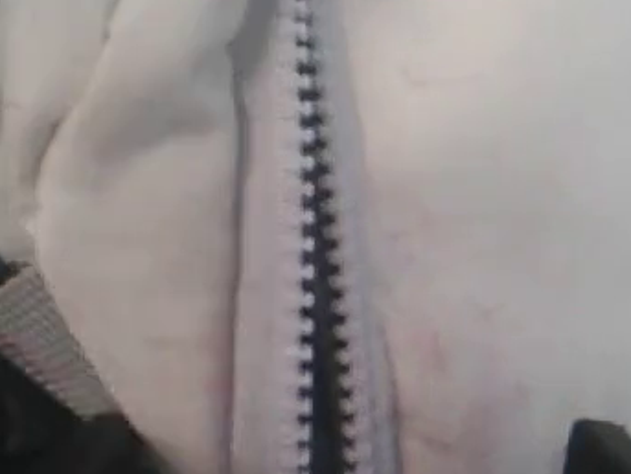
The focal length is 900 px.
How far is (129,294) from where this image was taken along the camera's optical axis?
0.348ft

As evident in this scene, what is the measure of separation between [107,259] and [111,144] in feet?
0.045

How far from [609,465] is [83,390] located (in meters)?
0.063

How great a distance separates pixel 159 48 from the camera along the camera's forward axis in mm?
97

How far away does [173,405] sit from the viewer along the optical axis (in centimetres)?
10.8

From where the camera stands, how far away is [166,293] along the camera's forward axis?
0.106 metres

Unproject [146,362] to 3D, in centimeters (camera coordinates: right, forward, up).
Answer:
(-2.0, 10.8, -1.5)

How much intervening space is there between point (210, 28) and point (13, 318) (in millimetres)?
42

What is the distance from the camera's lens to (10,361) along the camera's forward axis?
4.42 inches

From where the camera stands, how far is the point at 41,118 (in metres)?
0.102

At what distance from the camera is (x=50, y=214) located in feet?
0.339

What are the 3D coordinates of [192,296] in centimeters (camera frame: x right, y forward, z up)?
(-1.4, 10.7, -0.7)

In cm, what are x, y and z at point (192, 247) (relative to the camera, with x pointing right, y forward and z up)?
(-1.4, 10.5, -0.1)

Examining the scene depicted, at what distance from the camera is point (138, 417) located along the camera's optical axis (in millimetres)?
109

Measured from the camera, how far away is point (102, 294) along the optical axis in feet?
0.348
